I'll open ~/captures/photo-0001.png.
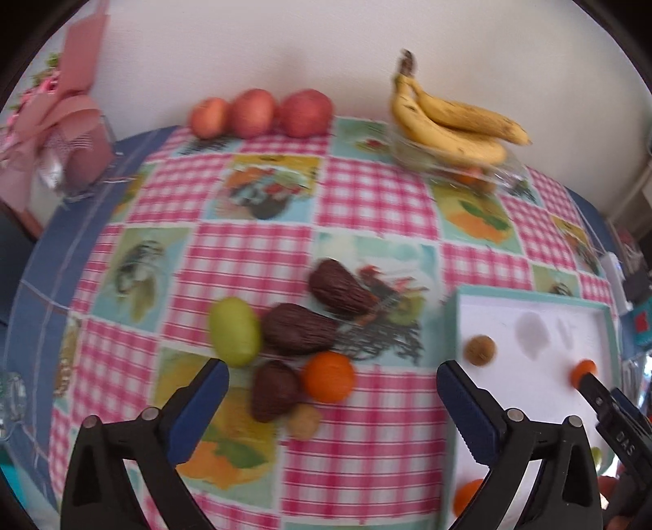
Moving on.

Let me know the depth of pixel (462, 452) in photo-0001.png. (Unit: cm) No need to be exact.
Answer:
14
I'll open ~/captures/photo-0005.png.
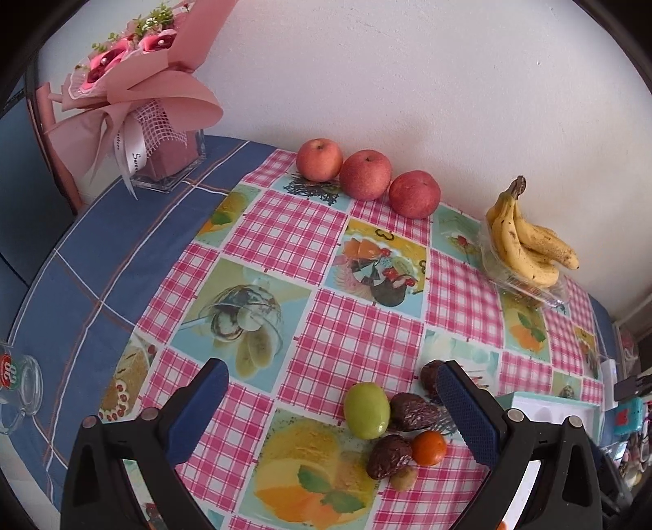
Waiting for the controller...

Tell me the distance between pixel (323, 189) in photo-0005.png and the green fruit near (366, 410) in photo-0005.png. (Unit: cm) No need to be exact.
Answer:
30
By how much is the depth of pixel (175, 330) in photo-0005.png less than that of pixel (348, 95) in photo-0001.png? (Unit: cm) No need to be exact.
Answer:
9
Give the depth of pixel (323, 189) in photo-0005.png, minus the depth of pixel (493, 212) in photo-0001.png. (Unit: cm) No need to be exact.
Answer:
10
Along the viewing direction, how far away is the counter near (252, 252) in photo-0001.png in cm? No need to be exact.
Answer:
21
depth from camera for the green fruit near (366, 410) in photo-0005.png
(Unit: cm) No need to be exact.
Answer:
18
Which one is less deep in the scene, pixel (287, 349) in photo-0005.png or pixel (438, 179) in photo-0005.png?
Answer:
pixel (287, 349) in photo-0005.png
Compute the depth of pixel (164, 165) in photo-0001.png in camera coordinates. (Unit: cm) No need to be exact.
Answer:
27
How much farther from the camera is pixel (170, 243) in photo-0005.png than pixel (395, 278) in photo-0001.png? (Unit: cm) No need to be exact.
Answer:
5
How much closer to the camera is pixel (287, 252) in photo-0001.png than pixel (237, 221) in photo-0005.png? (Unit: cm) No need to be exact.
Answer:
8
